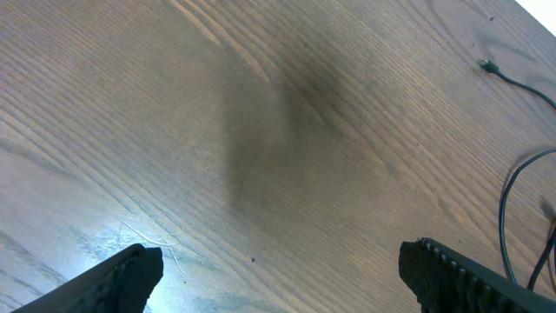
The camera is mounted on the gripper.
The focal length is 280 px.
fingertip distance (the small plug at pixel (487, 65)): 430 mm
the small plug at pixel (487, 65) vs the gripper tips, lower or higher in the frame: higher
